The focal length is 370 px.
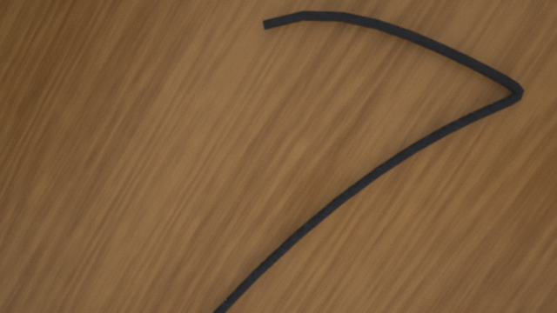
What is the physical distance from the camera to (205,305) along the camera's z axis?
23.7cm

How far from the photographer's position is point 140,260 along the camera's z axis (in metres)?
0.242

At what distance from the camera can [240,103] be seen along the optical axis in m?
0.230

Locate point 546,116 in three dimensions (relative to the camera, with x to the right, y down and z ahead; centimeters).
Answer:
(15.1, -2.3, 20.7)

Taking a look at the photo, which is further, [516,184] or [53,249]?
[53,249]

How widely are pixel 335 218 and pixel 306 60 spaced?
9.8 centimetres

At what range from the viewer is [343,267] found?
8.82 inches

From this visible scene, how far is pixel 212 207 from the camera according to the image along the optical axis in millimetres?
234

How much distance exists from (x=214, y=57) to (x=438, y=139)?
0.143 m

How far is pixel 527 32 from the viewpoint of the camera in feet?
0.679

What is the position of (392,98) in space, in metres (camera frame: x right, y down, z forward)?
(0.067, -0.034, 0.218)

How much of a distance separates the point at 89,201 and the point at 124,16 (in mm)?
124

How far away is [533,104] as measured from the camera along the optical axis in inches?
8.16

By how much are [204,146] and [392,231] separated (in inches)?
4.99

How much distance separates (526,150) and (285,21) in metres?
0.157

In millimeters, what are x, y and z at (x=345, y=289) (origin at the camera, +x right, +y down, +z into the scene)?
(41, 81, 224)

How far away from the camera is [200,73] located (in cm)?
23.3

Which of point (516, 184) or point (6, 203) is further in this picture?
point (6, 203)

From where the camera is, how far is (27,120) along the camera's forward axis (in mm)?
251

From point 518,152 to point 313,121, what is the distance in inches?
4.62
